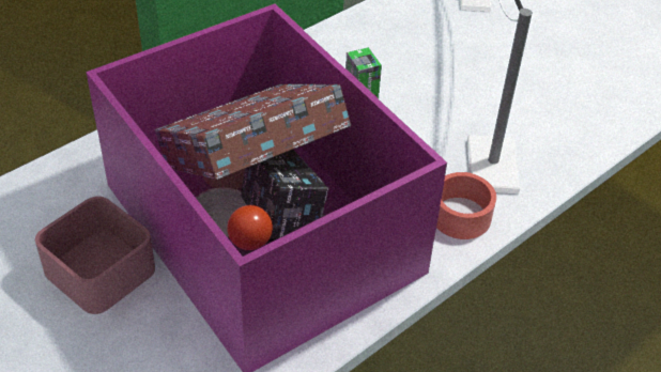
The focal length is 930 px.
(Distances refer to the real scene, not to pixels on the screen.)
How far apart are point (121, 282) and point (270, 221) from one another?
0.228 metres

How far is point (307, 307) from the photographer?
1.175 meters

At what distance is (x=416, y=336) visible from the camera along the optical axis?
2372 millimetres

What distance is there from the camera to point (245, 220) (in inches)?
45.69

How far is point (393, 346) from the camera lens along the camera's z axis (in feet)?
7.702

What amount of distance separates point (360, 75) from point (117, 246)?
423 millimetres

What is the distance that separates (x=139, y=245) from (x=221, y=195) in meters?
0.144

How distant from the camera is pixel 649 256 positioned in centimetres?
258.2

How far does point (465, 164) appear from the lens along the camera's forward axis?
57.92 inches

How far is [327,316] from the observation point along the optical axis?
1.222 metres

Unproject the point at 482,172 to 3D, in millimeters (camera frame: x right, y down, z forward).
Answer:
(236, -21, 1438)

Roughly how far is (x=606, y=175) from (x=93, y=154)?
0.814 meters

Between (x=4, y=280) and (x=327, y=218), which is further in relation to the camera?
(x=4, y=280)

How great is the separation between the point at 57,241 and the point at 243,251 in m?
0.255

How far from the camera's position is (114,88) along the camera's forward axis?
128.9 cm

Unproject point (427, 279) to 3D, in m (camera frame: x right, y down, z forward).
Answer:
(0.136, 0.131, 1.308)

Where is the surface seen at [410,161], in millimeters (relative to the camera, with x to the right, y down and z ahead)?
(104, -31, 1214)

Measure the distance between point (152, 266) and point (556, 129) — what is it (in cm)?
69.7

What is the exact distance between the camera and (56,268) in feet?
4.059
